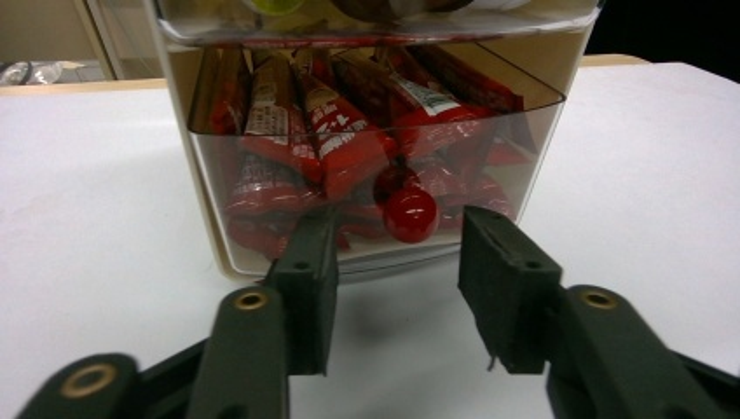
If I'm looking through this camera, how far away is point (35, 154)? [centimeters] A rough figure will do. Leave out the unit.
24
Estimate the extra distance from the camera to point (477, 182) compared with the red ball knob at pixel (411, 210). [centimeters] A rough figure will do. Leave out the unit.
3
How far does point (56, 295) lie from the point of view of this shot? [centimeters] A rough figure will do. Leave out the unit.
16
